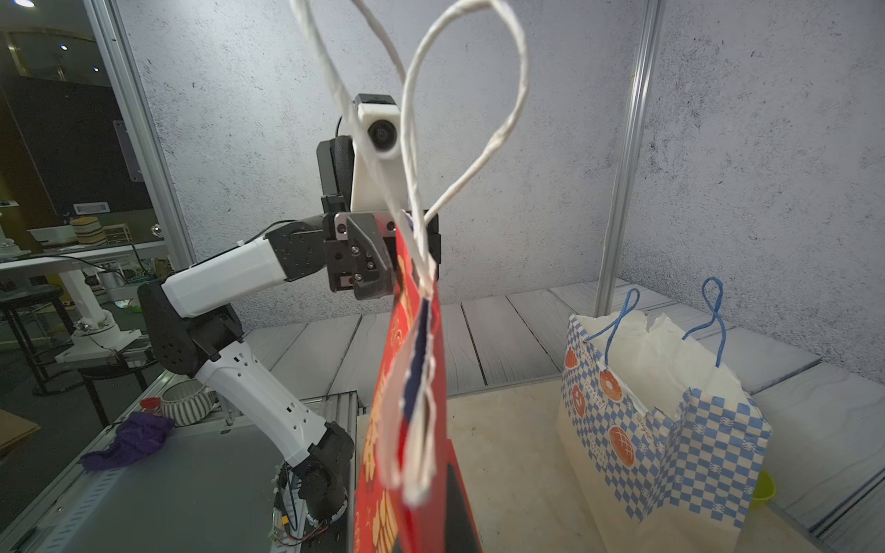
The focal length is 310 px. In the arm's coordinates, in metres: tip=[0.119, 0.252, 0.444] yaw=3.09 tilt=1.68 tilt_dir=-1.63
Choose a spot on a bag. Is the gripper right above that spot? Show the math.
Bag: pixel (662, 427)
Spot straight below the gripper: (439, 470)
Offset right in the picture ≈ 0.253 m
Offset up in the picture ≈ 0.213 m
Picture right, in the arm's axes = (cos(yaw), sin(yaw)) = (cos(3.09), sin(3.09)) = (-0.999, 0.052)
Picture up, in the arm's axes = (-sin(yaw), cos(yaw)) = (-0.052, -0.999)
Move = offset right × picture right + offset up × picture up = 0.253 × (-0.999, 0.052) + 0.213 × (-0.052, -0.999) = (-0.264, -0.200) m
New position = tip + move = (0.119, 0.252) + (-0.264, -0.200) = (-0.145, 0.052) m
Distance to move = √((-0.264)² + (-0.200)²) = 0.331 m
Lined up (within 0.02 m)? 0.331 ≥ 0.02, so no
